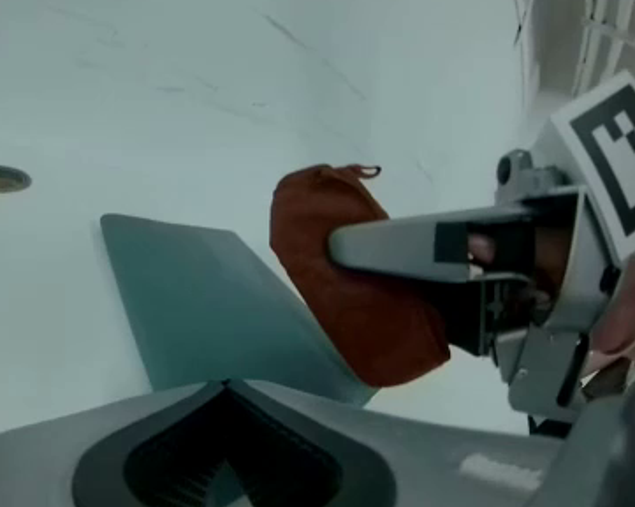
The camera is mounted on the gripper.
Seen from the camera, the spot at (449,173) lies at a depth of 49.8in.
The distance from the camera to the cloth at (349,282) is 6.2in.
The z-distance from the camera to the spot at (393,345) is 6.0in.
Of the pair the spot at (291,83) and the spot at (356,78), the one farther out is the spot at (356,78).
